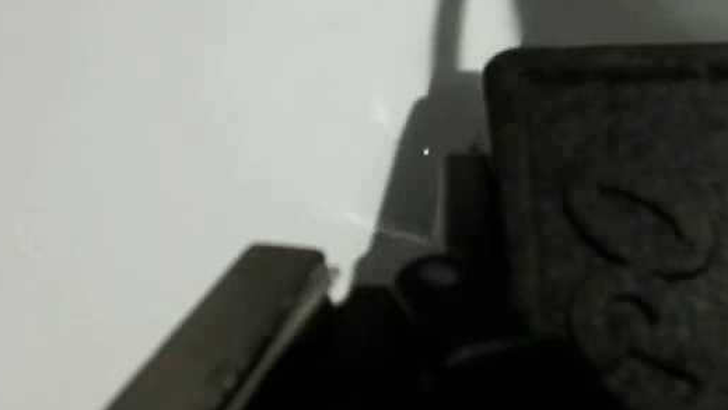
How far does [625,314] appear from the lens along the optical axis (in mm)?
134

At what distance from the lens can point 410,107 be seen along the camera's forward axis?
21.1 centimetres

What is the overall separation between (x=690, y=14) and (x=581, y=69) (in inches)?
2.56

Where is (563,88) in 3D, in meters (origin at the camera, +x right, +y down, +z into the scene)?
(0.030, -0.018, 0.154)

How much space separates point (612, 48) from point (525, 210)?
0.109 ft

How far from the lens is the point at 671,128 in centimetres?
14.9

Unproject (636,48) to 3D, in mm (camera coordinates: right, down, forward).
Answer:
(42, -24, 156)

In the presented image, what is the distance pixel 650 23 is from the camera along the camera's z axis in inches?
8.17

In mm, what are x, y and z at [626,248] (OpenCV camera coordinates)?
(36, 6, 139)

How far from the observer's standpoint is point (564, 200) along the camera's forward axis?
14.3cm

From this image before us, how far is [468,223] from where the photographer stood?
0.136 m

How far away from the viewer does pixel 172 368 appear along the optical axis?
108 mm

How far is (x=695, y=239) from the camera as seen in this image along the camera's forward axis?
139 millimetres

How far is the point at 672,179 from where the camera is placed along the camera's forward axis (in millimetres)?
144
